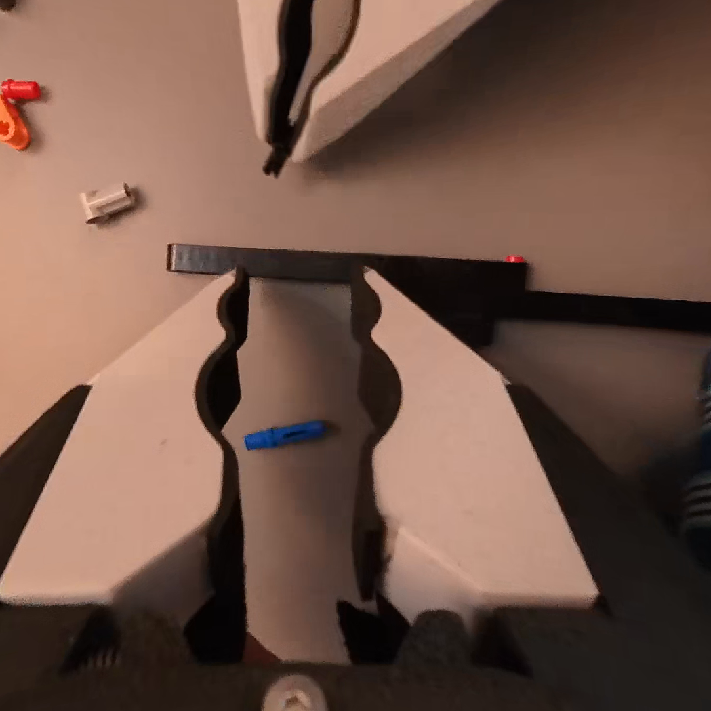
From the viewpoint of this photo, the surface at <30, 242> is 159 mm away.
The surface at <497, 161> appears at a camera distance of 161 mm.
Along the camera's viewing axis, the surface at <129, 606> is 62 mm out.
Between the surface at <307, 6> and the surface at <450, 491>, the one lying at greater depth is the surface at <307, 6>.
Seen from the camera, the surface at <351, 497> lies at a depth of 166 mm.
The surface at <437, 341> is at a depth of 106 mm.
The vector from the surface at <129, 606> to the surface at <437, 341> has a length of 68 mm.
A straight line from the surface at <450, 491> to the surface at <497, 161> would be 116 mm long.
